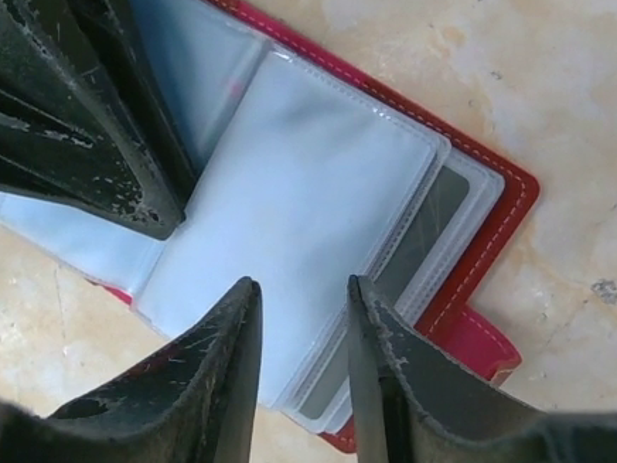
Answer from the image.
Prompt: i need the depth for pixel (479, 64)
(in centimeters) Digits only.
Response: 16.6

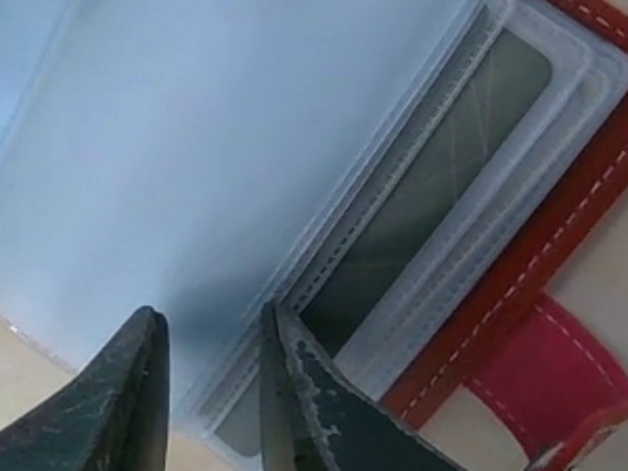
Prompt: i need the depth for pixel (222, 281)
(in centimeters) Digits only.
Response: 15.1

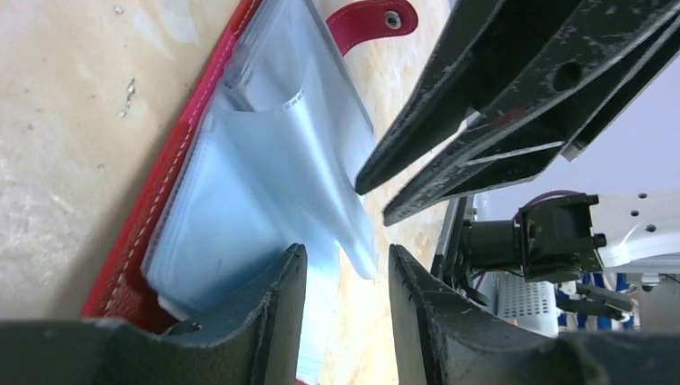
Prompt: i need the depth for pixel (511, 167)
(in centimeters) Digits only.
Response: 17.1

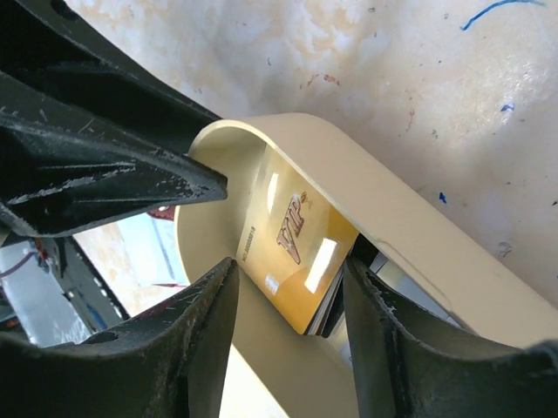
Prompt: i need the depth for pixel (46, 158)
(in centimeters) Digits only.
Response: 14.1

